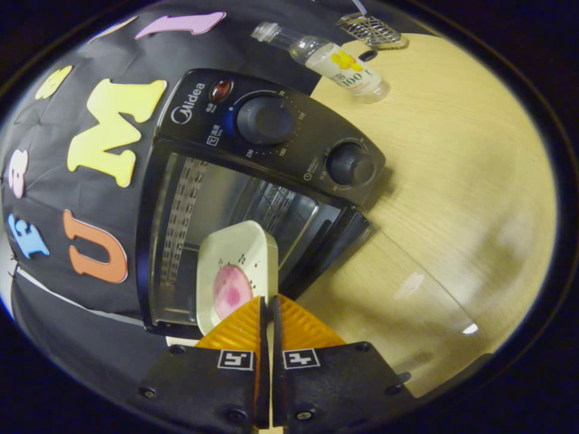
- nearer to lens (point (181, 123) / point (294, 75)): point (181, 123)
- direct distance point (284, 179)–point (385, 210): 11.6 cm
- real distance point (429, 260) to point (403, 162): 11.3 cm
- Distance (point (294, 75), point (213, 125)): 51.1 cm
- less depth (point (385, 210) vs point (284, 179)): point (284, 179)
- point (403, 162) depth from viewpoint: 17.3 cm
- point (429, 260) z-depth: 13.1 cm
